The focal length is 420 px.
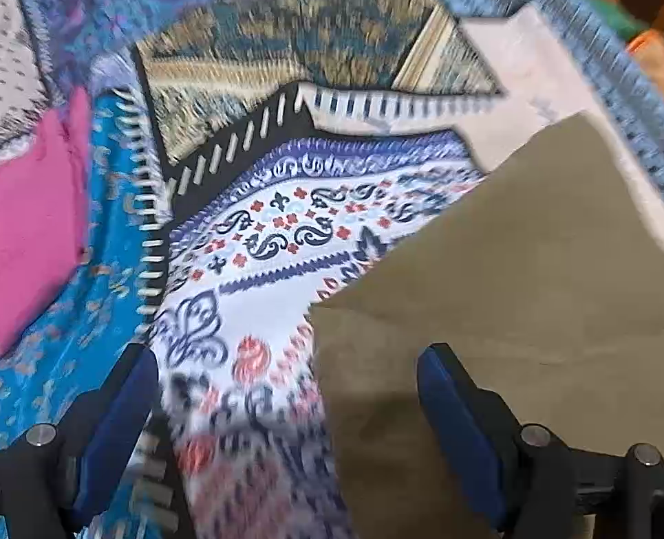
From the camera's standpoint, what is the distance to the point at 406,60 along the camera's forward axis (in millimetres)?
233

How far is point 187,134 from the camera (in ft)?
0.661

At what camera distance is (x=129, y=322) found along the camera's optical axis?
167mm

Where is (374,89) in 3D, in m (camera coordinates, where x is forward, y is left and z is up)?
(0.205, -0.024, 0.093)

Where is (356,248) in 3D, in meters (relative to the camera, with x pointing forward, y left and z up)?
(0.158, -0.009, 0.008)

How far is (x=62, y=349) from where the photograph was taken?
0.588ft

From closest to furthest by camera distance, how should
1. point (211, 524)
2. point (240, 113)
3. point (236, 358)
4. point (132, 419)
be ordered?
1. point (132, 419)
2. point (211, 524)
3. point (236, 358)
4. point (240, 113)

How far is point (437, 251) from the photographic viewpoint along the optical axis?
154 mm

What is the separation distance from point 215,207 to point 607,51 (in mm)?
349

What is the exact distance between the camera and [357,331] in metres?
0.142

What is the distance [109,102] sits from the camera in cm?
21.7

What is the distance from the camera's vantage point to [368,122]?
0.635 ft

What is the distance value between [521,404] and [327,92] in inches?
6.21

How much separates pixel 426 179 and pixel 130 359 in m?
0.139

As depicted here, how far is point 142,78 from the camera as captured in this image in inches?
8.83

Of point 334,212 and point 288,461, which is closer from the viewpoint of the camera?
point 288,461

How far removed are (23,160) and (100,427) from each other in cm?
29.0

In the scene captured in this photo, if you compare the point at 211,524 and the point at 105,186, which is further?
the point at 105,186

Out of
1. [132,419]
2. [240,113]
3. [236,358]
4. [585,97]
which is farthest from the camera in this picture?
[585,97]

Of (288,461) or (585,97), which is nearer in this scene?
(288,461)

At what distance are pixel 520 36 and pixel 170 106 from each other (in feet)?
0.872

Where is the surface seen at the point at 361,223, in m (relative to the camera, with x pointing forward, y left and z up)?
(0.161, -0.011, 0.018)
